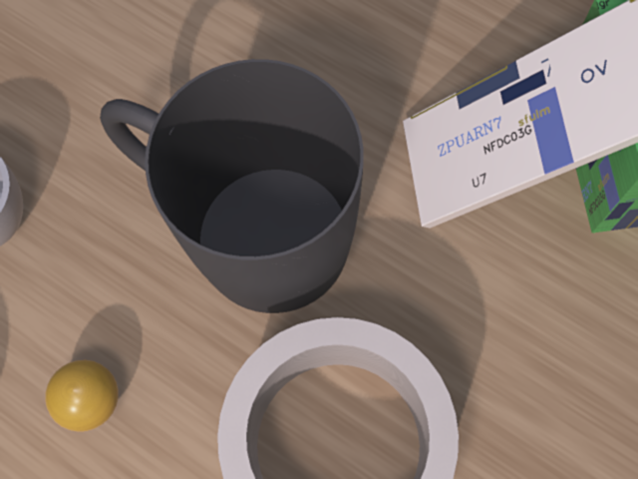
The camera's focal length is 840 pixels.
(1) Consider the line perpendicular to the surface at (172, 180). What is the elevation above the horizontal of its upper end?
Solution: 2°
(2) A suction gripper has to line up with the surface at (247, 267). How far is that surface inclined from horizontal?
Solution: 90°
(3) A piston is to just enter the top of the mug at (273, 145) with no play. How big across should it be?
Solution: 3.3 inches
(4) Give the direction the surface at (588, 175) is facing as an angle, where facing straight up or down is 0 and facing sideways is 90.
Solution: 90°
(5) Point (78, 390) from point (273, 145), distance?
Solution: 5.8 inches
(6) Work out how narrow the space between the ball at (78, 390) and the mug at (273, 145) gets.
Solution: 2.4 inches
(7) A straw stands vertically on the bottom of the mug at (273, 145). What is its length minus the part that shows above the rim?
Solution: 3.9 inches
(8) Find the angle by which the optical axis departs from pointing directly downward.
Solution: 19°
